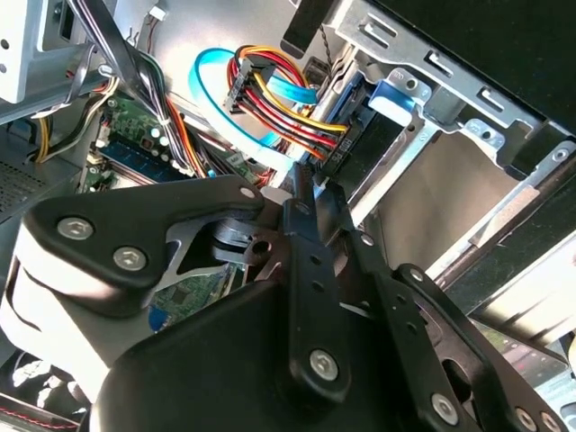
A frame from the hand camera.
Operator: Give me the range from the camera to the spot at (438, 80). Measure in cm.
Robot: Roughly 11.8 cm
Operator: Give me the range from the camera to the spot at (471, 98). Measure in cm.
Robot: Roughly 11.9 cm
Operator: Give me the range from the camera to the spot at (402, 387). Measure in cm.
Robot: Roughly 6.9 cm
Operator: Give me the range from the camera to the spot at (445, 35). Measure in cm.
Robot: Roughly 10.6 cm
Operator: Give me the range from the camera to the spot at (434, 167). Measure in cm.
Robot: Roughly 25.4 cm
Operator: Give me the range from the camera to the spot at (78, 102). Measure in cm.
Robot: Roughly 30.8 cm
